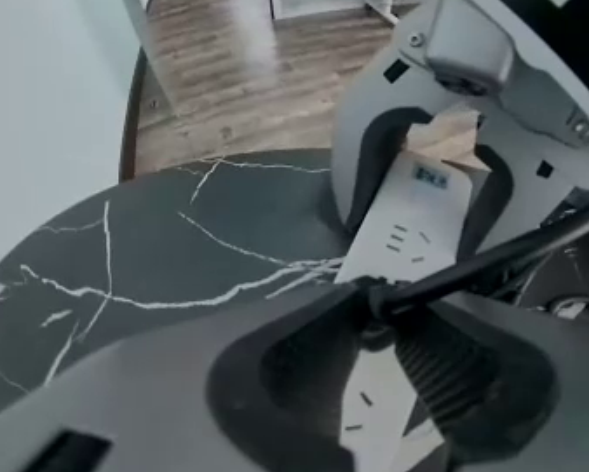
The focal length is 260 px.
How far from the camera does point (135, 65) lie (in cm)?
130.3

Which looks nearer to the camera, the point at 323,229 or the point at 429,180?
the point at 429,180

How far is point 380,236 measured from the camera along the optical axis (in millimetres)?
130

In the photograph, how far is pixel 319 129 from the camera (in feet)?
3.741

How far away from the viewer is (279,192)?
182 millimetres

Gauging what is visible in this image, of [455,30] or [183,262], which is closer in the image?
[455,30]

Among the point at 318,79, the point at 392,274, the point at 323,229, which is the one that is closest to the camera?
the point at 392,274

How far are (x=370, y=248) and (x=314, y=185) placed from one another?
2.79 inches

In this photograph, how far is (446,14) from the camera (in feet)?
0.168

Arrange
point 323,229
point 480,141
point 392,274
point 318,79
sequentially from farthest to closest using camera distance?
point 318,79, point 323,229, point 392,274, point 480,141

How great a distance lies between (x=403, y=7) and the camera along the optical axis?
1.489 metres

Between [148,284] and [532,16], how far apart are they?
220 mm

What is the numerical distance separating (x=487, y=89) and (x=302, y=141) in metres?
1.126

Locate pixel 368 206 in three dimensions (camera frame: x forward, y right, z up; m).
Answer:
(0.146, 0.042, 0.016)

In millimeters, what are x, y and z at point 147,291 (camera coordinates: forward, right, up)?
(166, -90, -37)

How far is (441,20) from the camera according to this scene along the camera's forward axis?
0.175 feet

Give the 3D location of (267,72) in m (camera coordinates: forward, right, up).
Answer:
(1.336, -0.199, 0.910)

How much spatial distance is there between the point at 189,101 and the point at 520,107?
154.4 cm

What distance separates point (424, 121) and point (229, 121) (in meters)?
1.279

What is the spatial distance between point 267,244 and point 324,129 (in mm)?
1094

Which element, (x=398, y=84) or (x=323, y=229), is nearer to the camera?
(x=398, y=84)

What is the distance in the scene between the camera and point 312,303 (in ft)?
0.237

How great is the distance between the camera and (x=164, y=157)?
3.886 ft
